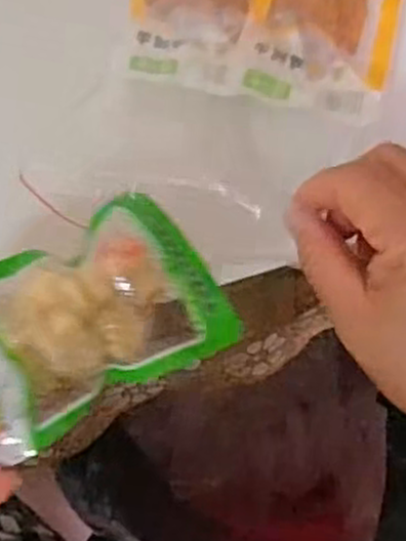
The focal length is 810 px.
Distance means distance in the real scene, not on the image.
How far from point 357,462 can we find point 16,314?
0.46m

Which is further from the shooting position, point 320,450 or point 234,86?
point 320,450

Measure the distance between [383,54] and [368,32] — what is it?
0.060 feet

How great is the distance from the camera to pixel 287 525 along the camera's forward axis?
72.0cm

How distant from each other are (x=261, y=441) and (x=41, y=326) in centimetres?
43.9

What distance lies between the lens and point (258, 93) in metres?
0.42

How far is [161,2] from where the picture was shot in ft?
1.47

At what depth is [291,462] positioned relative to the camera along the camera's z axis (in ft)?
2.34

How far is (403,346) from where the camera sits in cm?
31.1

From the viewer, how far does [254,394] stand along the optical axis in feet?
2.32

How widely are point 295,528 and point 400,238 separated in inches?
18.81

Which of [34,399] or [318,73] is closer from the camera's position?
[34,399]

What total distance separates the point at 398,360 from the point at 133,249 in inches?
4.44

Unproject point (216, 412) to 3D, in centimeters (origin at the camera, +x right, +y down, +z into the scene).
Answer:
(1.2, 12.1, 71.0)

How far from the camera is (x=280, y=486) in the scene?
0.72 meters

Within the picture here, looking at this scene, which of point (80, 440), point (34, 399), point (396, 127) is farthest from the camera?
point (80, 440)

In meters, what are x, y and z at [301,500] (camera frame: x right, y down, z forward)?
(0.085, 0.196, 0.715)

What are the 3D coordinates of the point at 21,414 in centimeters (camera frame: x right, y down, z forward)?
(-6.8, 5.3, 30.8)

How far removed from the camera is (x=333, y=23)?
43.9 centimetres

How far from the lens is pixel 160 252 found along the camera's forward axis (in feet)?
1.10

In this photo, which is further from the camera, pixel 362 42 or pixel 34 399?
pixel 362 42

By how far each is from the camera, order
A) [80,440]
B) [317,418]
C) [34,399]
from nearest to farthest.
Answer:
[34,399], [80,440], [317,418]

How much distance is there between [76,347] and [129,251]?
45 millimetres
